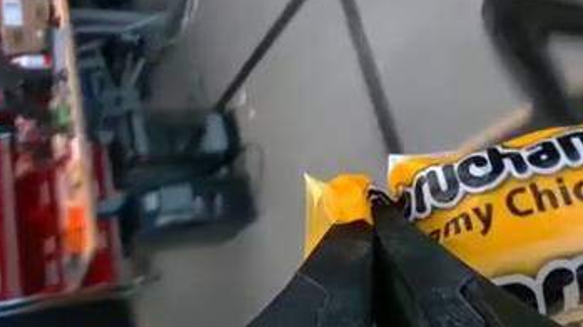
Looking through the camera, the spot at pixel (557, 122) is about 24.2cm away.
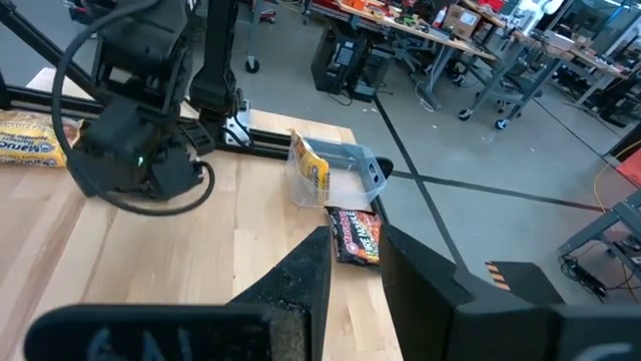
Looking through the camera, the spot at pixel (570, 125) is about 494.9cm away.
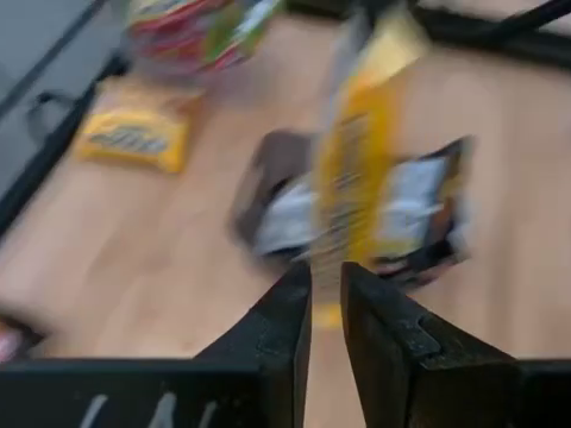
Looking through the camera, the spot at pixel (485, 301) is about 39.6cm away.
